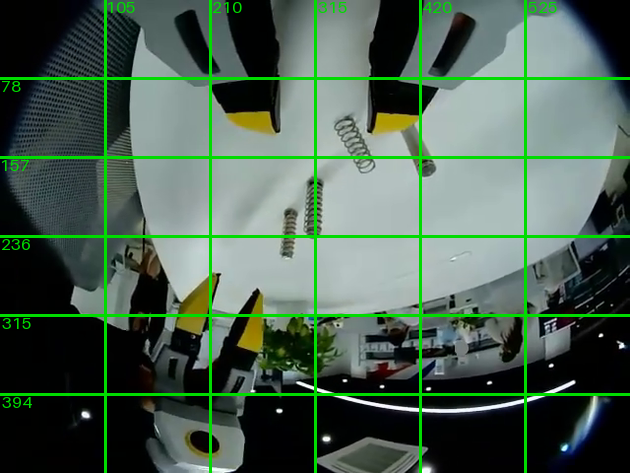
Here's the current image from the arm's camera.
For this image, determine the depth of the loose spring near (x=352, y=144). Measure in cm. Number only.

15.6

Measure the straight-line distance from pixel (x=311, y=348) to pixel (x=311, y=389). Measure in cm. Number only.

552.7

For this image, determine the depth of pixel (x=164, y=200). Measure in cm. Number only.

22.0

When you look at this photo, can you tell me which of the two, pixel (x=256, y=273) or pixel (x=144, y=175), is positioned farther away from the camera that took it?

pixel (x=256, y=273)

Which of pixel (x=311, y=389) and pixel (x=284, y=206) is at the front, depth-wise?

pixel (x=284, y=206)

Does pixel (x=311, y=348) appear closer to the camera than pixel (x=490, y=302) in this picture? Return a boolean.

true

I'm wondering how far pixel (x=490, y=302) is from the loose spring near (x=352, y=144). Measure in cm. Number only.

150.9

